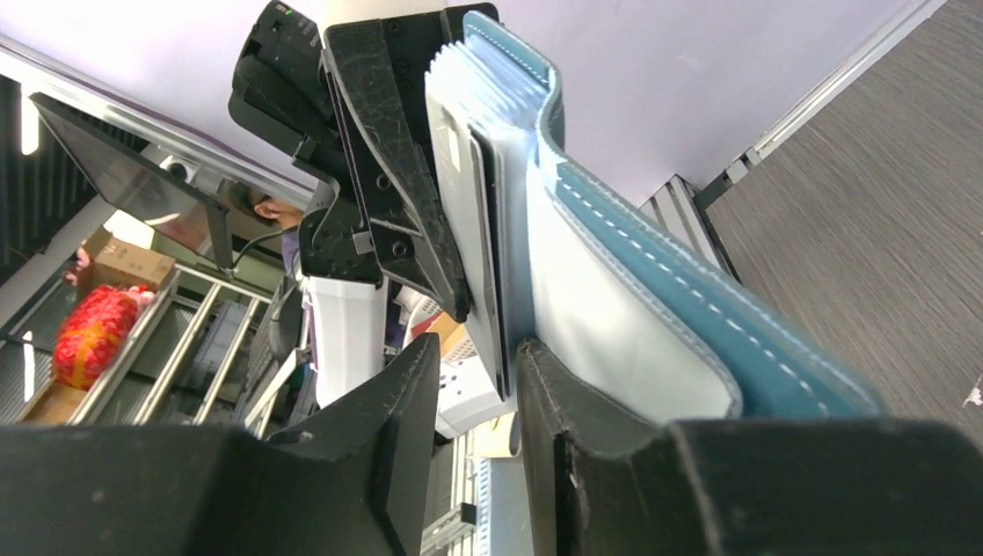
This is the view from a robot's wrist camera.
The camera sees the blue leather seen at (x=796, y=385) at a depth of 6.8 centimeters.
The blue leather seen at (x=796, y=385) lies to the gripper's right.
